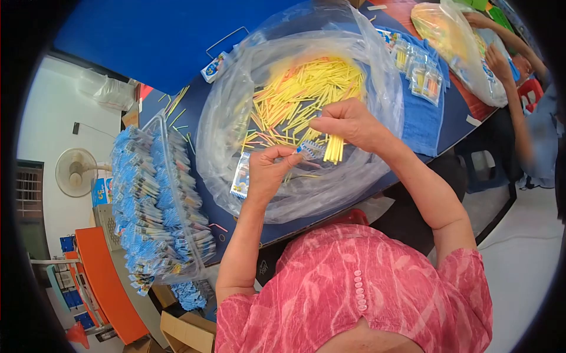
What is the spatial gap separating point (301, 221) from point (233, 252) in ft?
0.541

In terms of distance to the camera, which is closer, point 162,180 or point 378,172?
point 378,172

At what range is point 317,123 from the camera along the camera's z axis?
0.785 feet

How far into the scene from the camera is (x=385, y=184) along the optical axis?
0.361 m

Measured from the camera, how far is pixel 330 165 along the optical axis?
39.4 centimetres

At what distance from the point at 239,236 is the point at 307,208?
0.477 ft

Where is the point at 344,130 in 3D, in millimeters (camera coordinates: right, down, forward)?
(67, -65, 233)

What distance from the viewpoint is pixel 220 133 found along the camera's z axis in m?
0.401

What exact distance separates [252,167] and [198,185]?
0.847 feet

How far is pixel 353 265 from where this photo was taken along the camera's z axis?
264 millimetres

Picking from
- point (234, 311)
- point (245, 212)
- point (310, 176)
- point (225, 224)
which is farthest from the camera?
point (225, 224)

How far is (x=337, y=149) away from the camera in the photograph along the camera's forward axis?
0.826 feet

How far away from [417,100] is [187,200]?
643mm

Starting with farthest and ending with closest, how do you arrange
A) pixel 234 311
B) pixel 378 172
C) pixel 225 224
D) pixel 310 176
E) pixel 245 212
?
pixel 225 224 → pixel 310 176 → pixel 378 172 → pixel 245 212 → pixel 234 311

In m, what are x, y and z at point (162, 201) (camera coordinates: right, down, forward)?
(-0.366, 0.064, 0.402)

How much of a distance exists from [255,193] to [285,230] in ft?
0.479

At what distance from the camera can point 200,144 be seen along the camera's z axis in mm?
385

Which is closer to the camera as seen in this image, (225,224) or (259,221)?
(259,221)

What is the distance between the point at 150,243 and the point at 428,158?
2.272ft

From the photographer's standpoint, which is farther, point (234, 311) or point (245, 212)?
point (245, 212)

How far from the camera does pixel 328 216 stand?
38.8 centimetres

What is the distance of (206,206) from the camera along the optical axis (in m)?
0.463

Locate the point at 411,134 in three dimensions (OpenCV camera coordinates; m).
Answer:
(0.271, -0.102, 0.350)
